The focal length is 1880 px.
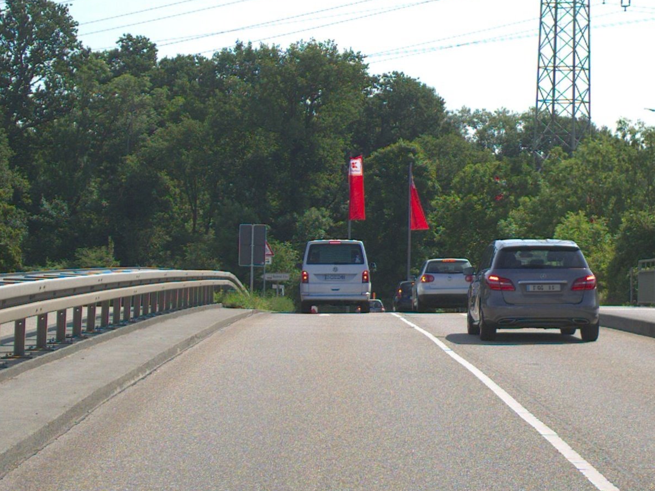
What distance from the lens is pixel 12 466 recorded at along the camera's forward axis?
10937 mm

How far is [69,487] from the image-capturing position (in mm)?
10569

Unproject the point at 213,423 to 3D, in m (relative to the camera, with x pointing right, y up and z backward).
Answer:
(-0.86, -1.33, -14.22)

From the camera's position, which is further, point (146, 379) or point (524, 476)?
point (146, 379)

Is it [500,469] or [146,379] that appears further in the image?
[146,379]

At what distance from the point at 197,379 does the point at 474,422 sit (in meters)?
4.65

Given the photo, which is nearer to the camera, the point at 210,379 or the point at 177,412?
the point at 177,412

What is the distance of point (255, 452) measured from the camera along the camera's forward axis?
12.5 m

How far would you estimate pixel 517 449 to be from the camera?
501 inches

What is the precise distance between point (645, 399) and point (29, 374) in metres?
5.47

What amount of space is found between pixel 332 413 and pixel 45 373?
2935 mm

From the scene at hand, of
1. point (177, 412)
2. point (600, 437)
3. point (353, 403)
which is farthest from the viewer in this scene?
point (353, 403)

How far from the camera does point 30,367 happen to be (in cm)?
1638

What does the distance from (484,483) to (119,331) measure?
1252 cm

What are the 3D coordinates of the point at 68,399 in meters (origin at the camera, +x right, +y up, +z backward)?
(-1.98, -1.18, -14.47)

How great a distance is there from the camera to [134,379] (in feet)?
56.0

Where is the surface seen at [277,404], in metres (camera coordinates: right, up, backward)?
(-0.43, -1.34, -15.95)

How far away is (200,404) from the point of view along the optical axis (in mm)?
15740

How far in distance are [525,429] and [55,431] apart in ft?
11.7

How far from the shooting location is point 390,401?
645 inches

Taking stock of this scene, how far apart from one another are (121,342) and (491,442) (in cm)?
961

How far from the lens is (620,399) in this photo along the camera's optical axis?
55.4 ft

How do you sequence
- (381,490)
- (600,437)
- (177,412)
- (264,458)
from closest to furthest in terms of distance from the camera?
(381,490), (264,458), (600,437), (177,412)
